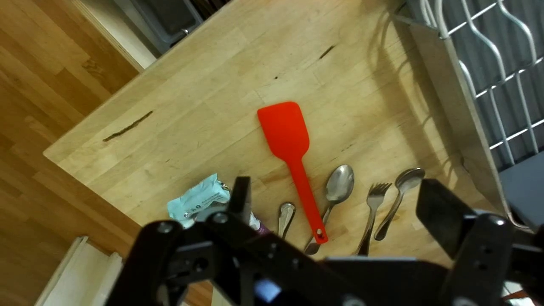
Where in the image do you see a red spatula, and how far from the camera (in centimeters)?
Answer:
[287, 132], 41.7 centimeters
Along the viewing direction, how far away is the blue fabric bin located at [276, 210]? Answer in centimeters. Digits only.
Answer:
no blue fabric bin in this image
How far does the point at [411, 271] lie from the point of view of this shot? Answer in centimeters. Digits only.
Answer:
9.1
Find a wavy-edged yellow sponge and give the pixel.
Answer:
not in frame
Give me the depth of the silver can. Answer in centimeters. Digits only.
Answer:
not visible
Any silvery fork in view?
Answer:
yes
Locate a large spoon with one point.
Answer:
[340, 184]
